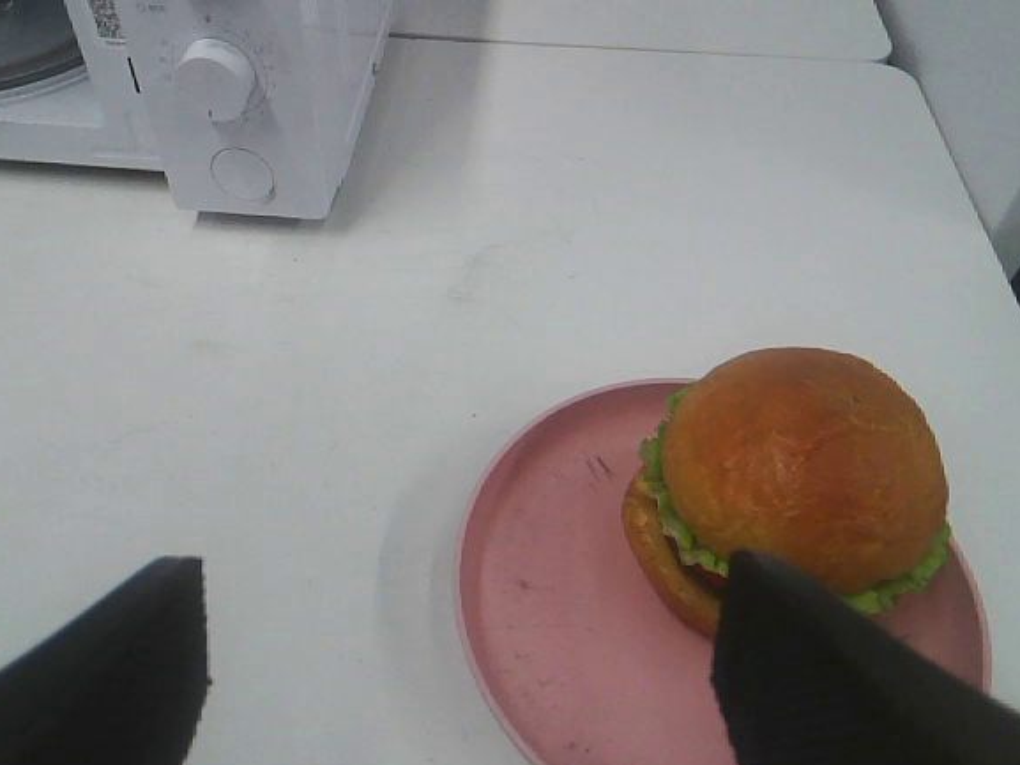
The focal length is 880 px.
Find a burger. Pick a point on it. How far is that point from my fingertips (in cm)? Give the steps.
Where the fingertips would meet: pixel (462, 618), depth ≈ 12.0 cm
Burger: pixel (798, 479), depth ≈ 31.0 cm
Ahead = object depth − fingertip depth = 31.0 − 12.0 = 19.0 cm
Right of the fingertips ≈ 11.8 cm
Down from the fingertips ≈ 0.0 cm
Distance = √(ahead² + right² + down²) = √(19.0² + 11.8² + 0.0²) = 22.4 cm
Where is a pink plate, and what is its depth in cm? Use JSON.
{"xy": [559, 619], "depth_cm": 37.2}
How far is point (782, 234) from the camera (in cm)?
55.3
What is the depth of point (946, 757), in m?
0.072
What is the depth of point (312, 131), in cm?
47.9
